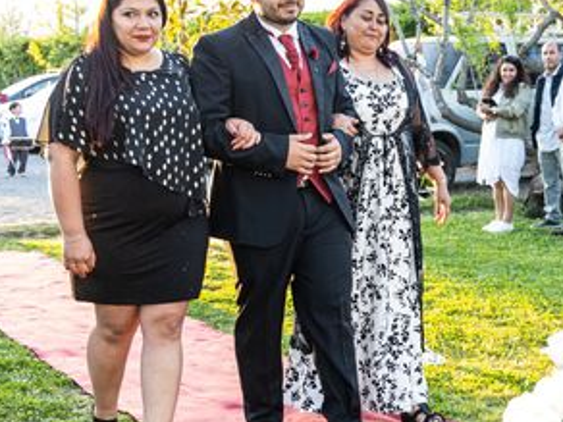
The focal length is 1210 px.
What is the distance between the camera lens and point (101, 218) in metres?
4.55

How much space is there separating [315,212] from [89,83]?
1.02 metres

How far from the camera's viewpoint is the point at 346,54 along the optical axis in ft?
17.1

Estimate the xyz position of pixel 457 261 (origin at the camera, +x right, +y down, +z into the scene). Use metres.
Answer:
(1.50, 0.43, 10.16)

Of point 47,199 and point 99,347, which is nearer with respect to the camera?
point 99,347

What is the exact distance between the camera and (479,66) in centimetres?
1241

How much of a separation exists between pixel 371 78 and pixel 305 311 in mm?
1061

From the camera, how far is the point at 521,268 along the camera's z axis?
31.9 feet

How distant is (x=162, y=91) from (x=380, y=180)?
116 cm

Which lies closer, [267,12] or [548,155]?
[267,12]

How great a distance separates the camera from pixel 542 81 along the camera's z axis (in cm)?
1221

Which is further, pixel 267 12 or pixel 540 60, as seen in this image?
pixel 540 60

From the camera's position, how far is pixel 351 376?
487cm

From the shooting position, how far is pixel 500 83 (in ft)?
39.8

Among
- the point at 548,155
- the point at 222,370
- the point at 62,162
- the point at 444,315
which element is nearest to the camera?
the point at 62,162

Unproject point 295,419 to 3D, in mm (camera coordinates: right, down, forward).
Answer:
(68, 959, 5574)

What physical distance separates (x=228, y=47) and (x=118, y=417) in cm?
178

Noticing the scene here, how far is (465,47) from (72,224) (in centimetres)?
803

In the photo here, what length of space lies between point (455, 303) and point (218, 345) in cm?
190

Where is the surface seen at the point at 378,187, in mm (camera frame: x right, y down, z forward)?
(425, -101, 5249)

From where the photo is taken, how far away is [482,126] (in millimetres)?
12812

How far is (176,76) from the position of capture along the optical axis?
15.2 feet

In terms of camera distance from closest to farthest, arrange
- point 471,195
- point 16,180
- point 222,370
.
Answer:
point 222,370, point 471,195, point 16,180
